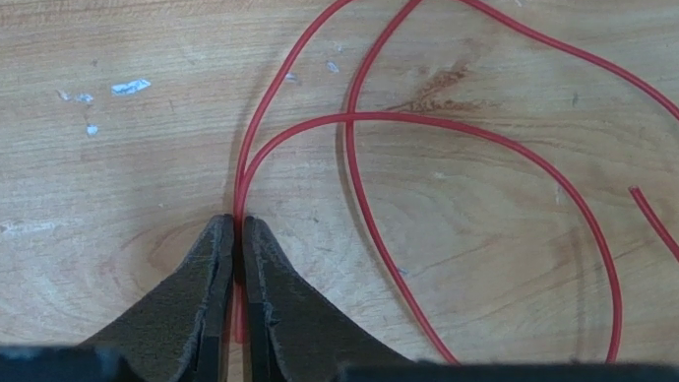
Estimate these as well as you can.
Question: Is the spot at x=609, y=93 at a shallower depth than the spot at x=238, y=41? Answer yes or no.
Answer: No.

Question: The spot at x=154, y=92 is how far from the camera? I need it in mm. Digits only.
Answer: 146

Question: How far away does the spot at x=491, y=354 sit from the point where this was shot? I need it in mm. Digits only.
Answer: 171

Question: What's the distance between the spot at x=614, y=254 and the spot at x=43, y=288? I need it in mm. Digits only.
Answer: 144

